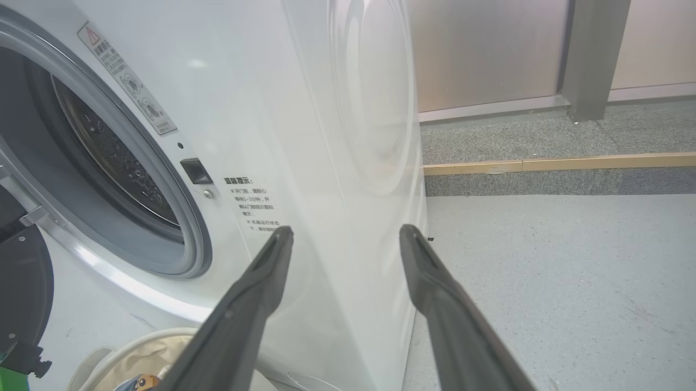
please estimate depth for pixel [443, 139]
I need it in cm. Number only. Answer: 92.7
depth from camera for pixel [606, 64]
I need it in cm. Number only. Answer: 74.1
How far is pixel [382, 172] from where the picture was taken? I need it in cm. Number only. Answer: 32.4
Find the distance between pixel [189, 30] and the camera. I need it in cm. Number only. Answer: 12.7
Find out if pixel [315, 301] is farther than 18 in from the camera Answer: no
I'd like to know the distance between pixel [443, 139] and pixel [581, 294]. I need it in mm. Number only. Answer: 583
